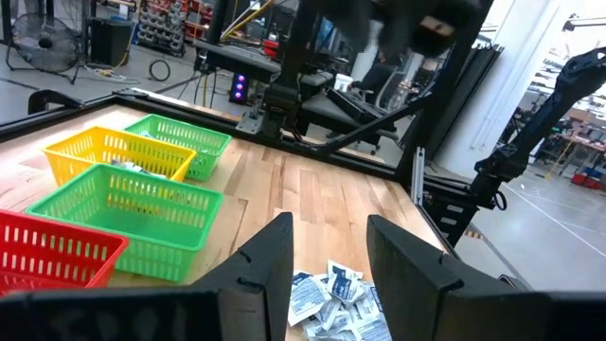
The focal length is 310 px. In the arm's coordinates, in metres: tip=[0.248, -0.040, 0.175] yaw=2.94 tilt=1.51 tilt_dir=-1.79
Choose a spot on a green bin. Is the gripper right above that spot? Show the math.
Green bin: pixel (116, 200)
Spot straight below the gripper: below the picture
Gap right in the picture ≈ -0.233 m
Gap up in the picture ≈ 0.298 m
Picture right, in the arm's axes = (cos(yaw), sin(yaw)) = (cos(2.94), sin(2.94)) = (-0.980, 0.200)
Picture up, in the arm's axes = (-sin(yaw), cos(yaw)) = (-0.200, -0.980)
Move = gap right × picture right + gap up × picture up = -0.233 × (-0.980, 0.200) + 0.298 × (-0.200, -0.980) = (0.169, -0.339) m
Target = tip + move = (0.248, -0.040) + (0.169, -0.339) = (0.417, -0.379) m
Distance to move = √(0.169² + (-0.339)²) = 0.379 m
Lined up (within 0.02 m)? 0.379 ≥ 0.02, so no
